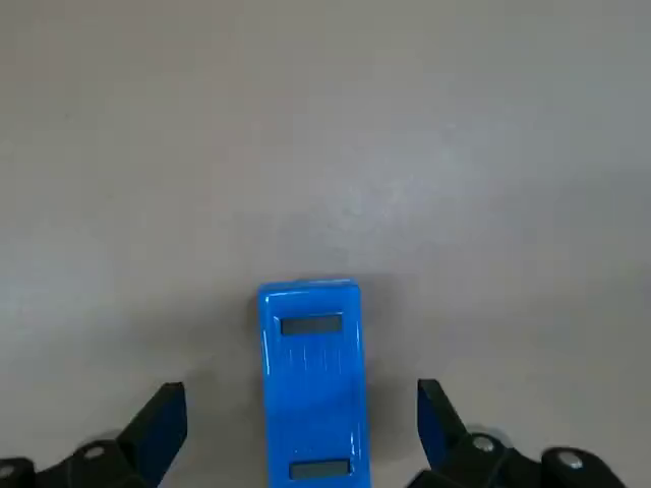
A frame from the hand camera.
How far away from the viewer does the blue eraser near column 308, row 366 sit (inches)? Somewhere near 7.6 inches.
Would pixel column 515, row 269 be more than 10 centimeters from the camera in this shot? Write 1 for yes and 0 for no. 1
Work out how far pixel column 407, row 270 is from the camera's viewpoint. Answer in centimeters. 22.8 centimeters from the camera.
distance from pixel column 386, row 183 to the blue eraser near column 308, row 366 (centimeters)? Looks like 11.0 centimeters.
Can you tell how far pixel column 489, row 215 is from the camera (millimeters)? Its depth is about 228 millimeters.
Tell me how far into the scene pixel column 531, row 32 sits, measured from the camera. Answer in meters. Somewhere near 0.229 meters.
